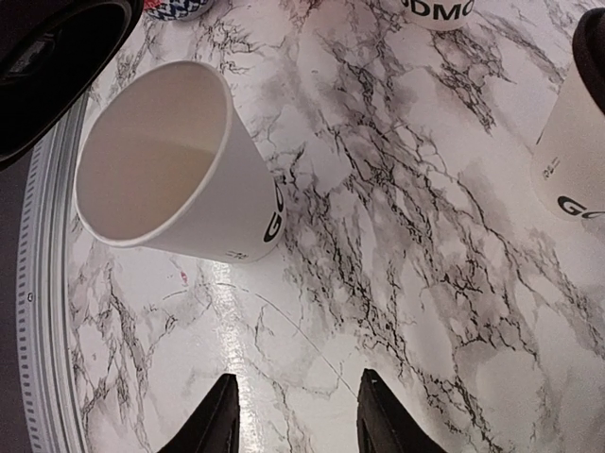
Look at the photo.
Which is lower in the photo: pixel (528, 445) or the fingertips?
Pixel (528, 445).
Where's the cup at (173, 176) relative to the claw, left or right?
Left.
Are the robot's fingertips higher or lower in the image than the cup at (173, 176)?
Lower.
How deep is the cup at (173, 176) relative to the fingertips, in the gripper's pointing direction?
4.1 inches.
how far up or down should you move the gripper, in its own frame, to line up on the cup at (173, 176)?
Up by 1.4 inches.
